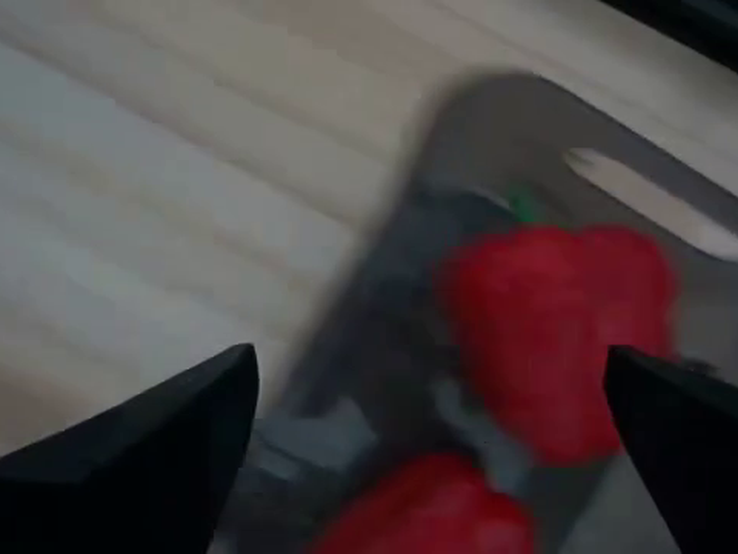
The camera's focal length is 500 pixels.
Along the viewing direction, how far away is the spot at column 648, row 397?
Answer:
90 mm
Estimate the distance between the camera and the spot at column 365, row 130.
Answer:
199 mm
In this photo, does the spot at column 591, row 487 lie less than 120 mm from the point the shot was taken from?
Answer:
Nope
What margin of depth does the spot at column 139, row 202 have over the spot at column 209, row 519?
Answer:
116 mm
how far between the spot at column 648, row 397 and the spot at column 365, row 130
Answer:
145 mm
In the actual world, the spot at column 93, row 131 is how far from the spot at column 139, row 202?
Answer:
35 mm
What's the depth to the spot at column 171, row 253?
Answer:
200 mm
